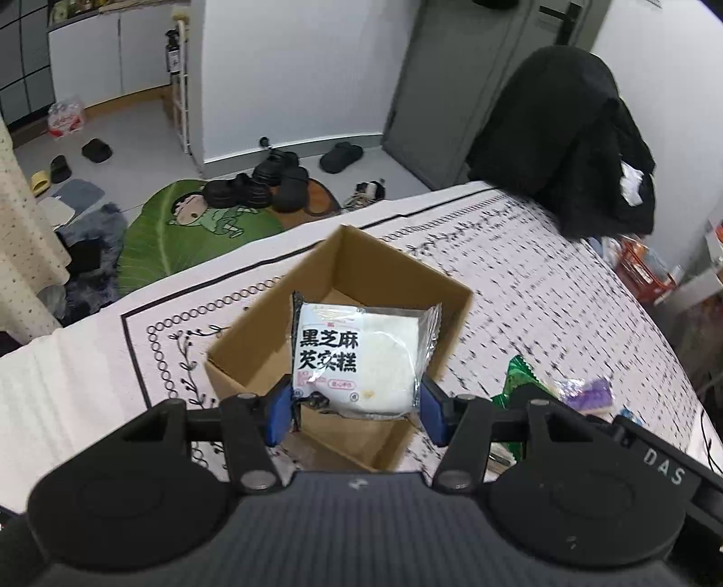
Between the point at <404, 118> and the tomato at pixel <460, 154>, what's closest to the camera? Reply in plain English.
I'd need a view that shows the tomato, and this one doesn't.
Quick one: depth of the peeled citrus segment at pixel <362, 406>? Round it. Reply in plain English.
I can't spot any peeled citrus segment.
From this vantage point, how far off is the glossy white packet at pixel <362, 357>? Round it. Reply in plain English.
The depth is 0.13 metres.
